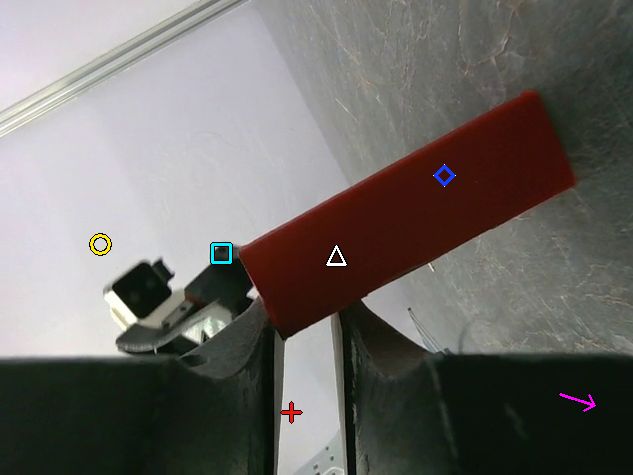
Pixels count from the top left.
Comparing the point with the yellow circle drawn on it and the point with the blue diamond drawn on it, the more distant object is the point with the yellow circle drawn on it.
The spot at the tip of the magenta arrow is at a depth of 3.1 cm.
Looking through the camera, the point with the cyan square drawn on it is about 35.8 cm away.
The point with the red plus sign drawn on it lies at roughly 80.5 cm from the camera.
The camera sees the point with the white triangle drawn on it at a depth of 9.9 cm.
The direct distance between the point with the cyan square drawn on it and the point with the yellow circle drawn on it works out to 57.9 cm.
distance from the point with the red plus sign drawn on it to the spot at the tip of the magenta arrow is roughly 85.2 cm
